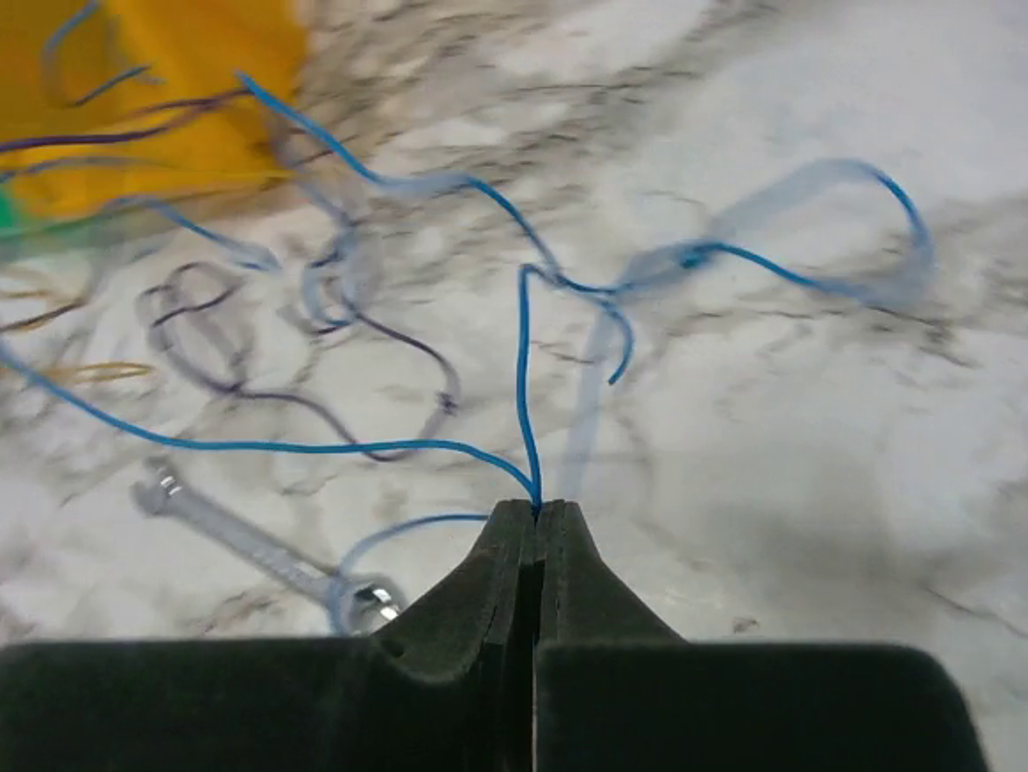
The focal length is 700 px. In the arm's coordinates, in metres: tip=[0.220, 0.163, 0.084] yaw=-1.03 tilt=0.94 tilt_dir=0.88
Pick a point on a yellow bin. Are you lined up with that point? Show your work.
Yellow bin: at (190, 48)
Spot straight below the gripper: (649, 490)
Gap right in the image: about -0.128 m
Gap up in the image: about 0.138 m
Image right, in the arm's axes = (cos(yaw), sin(yaw)) = (cos(-1.03), sin(-1.03)) = (0.515, -0.857)
Image up, in the arm's axes = (-sin(yaw), cos(yaw)) = (0.857, 0.515)
Move = gap right * image right + gap up * image up = -0.128 * (0.515, -0.857) + 0.138 * (0.857, 0.515) = (0.052, 0.181) m
Target = tip + move = (0.220, 0.163) + (0.052, 0.181) = (0.272, 0.344) m
Length of the move = sqrt(0.052^2 + 0.181^2) = 0.188 m
Lined up (within 0.02 m)? 0.188 >= 0.02, so no
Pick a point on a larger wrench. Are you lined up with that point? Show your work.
Larger wrench: at (372, 602)
Spot straight below the gripper: (649, 490)
Gap right in the image: about -0.107 m
Gap up in the image: about -0.046 m
Image right, in the arm's axes = (cos(yaw), sin(yaw)) = (cos(-1.03), sin(-1.03)) = (0.515, -0.857)
Image up, in the arm's axes = (-sin(yaw), cos(yaw)) = (0.857, 0.515)
Move = gap right * image right + gap up * image up = -0.107 * (0.515, -0.857) + (-0.046) * (0.857, 0.515) = (-0.095, 0.068) m
Target = tip + move = (0.220, 0.163) + (-0.095, 0.068) = (0.125, 0.231) m
Length of the move = sqrt((-0.095)^2 + 0.068^2) = 0.117 m
Lined up (within 0.02 m)? 0.117 >= 0.02, so no
